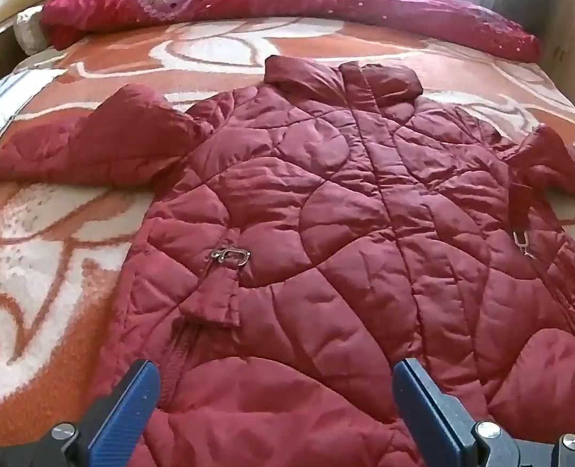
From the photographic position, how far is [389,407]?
0.18 metres

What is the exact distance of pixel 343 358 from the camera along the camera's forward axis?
0.671 ft

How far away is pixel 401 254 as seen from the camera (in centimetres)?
26.8

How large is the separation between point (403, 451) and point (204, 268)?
0.20 m

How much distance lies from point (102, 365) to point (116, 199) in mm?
232

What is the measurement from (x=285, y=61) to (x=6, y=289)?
51.0 centimetres

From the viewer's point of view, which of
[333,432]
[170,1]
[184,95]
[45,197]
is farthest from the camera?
[170,1]

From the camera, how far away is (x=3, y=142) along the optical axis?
1.525 feet

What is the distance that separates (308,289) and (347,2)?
3.253 ft

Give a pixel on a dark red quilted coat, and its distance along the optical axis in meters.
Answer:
(334, 243), 0.270 meters

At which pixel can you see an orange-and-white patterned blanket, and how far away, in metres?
[23, 297], 0.260 metres

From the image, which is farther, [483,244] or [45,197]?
[45,197]

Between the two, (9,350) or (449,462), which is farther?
(9,350)

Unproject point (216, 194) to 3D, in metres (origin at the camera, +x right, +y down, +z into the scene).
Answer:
(-0.067, -0.038, 0.311)

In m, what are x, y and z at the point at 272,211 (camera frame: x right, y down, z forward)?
(-0.013, -0.019, 0.291)

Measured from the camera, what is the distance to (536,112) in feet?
2.00

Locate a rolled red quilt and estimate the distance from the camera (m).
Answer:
(291, 7), 0.854 m

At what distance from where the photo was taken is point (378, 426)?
0.17m

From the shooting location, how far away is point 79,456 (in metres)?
0.06

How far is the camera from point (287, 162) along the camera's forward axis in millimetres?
341
